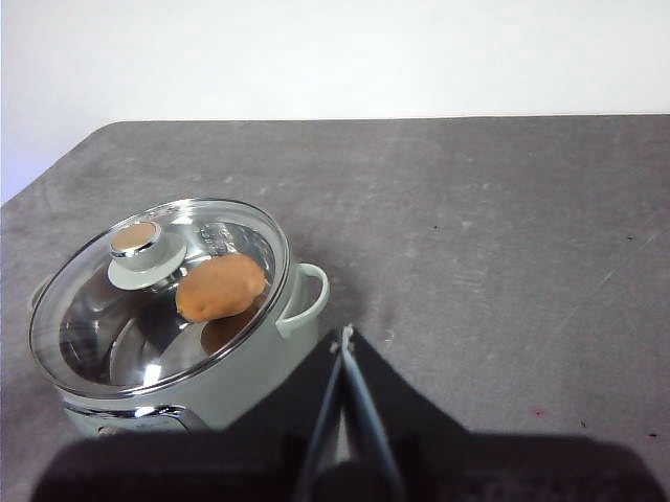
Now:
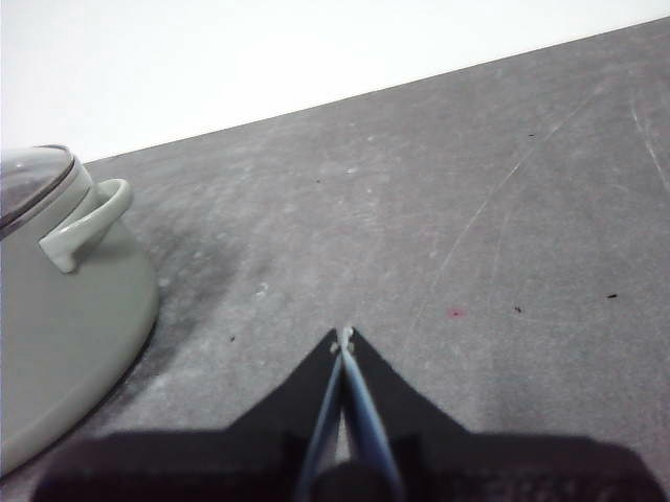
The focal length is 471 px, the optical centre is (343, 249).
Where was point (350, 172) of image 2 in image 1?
[464, 225]
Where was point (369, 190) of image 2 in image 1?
[480, 255]
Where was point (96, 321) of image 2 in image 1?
[293, 364]
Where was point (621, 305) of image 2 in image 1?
[658, 445]
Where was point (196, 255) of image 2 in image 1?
[334, 280]
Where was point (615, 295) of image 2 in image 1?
[655, 435]
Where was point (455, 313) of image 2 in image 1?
[538, 412]
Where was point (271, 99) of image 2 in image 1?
[395, 103]
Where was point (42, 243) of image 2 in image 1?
[277, 324]
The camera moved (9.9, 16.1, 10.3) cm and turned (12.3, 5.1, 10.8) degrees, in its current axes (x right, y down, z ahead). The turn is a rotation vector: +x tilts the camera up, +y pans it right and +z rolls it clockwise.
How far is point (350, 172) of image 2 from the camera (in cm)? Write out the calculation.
Same point in image 1: (464, 225)
Lens distortion: small
With the camera's turn undone = (464, 225) rotated by (-12.3, -5.1, -10.8) degrees = (424, 308)
Disparity in y = 308 - 172 = 136 px
Pixels from centre = 308 - 249 = 59 px
Depth = (focal length × move down - pixels from centre × move ahead) / disparity = (471 × 16.1 - 59 × 10.3) / 136 = (7583.1 - 607.7) / 136 = 6975.4 / 136 = 51.3 cm
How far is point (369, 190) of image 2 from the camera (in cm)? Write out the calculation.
Same point in image 1: (480, 255)
Lens distortion: small
With the camera's turn undone = (480, 255) rotated by (-12.3, -5.1, -10.8) degrees = (446, 334)
Disparity in y = 334 - 190 = 144 px
Pixels from centre = 334 - 249 = 85 px
Depth = (focal length × move down - pixels from centre × move ahead) / disparity = (471 × 16.1 - 85 × 10.3) / 144 = (7583.1 - 875.5) / 144 = 6707.6 / 144 = 46.6 cm
